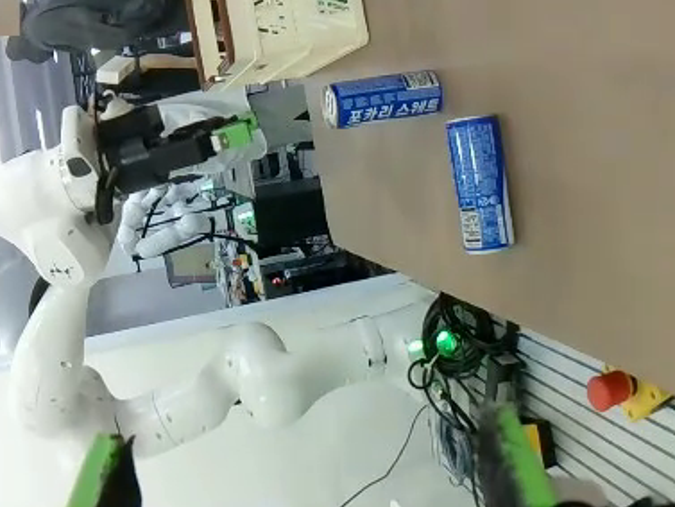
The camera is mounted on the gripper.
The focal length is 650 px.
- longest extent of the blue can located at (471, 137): 5.2 inches.
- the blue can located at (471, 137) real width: 2.0 inches.
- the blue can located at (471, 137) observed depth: 24.0 inches.
